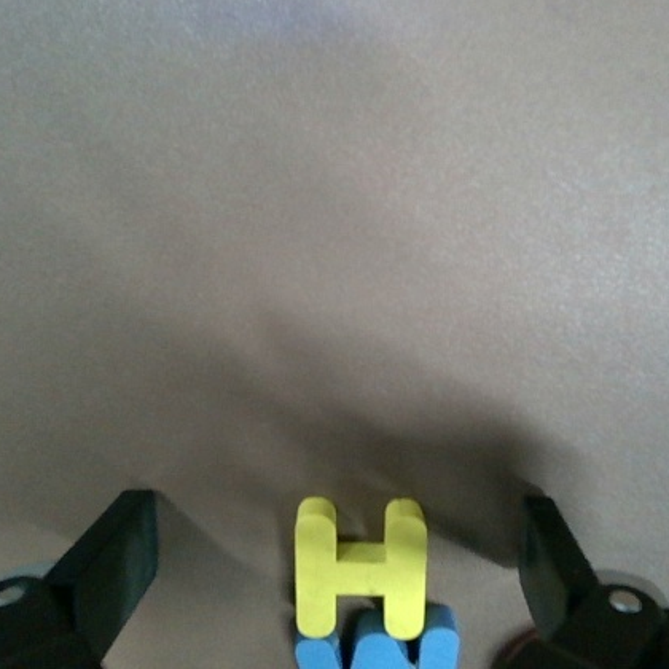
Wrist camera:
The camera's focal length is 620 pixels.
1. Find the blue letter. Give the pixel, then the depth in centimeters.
(371, 647), 14 cm
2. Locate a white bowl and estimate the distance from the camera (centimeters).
There isn't a white bowl in this view.
